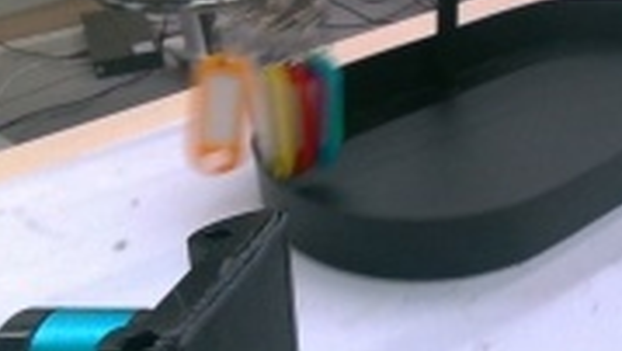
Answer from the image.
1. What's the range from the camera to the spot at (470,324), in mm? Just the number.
265
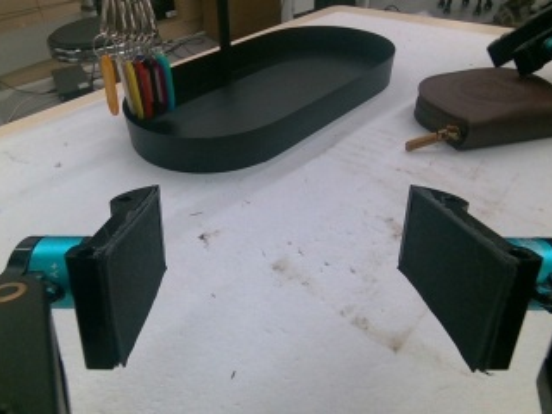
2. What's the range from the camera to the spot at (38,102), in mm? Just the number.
1860
